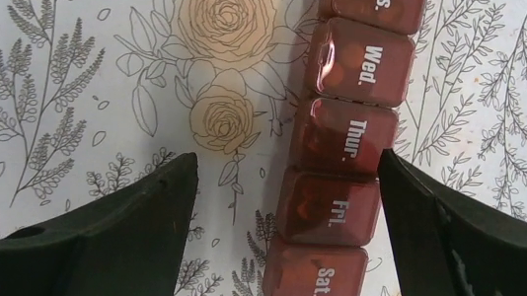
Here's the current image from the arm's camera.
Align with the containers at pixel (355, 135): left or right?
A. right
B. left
A

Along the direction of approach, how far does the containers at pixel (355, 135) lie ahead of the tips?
0.6 cm.

